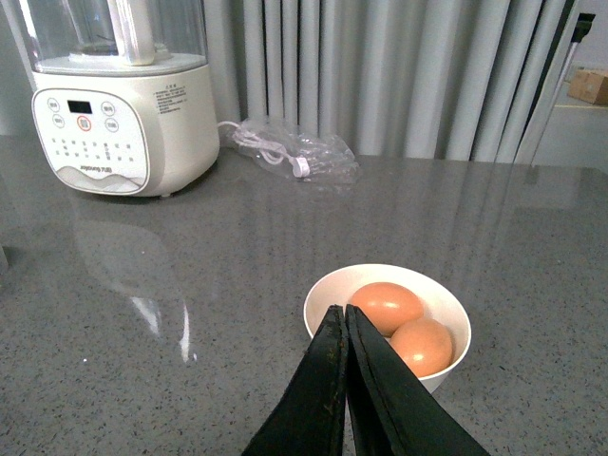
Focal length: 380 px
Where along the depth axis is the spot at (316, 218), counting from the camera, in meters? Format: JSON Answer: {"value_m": 0.489}
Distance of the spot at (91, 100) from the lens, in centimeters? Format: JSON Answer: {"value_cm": 43.1}
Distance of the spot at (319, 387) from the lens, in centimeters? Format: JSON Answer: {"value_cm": 6.9}
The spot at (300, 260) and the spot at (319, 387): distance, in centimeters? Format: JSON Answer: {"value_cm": 33.8}
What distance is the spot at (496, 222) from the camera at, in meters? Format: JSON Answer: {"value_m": 0.488}
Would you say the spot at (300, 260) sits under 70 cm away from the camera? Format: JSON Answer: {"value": true}
